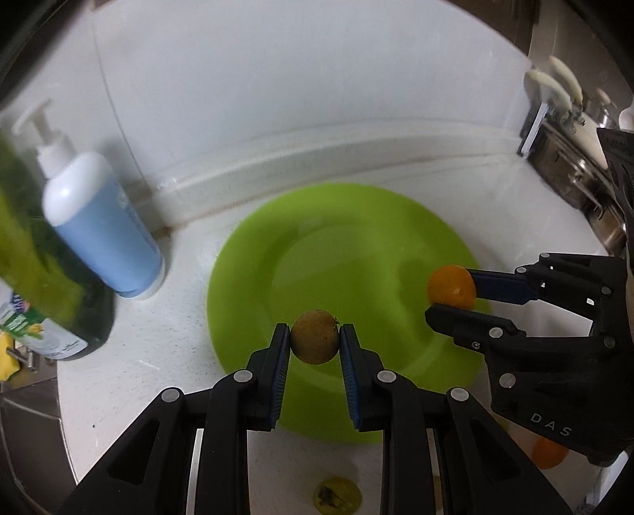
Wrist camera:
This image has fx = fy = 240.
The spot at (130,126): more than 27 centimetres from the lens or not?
no

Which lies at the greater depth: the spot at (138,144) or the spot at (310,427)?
the spot at (138,144)

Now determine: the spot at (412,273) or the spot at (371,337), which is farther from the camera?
the spot at (412,273)

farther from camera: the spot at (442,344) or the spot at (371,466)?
the spot at (442,344)

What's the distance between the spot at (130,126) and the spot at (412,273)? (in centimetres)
roughly 27.4 centimetres

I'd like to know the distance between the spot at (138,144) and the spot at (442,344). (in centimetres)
roughly 29.8 centimetres

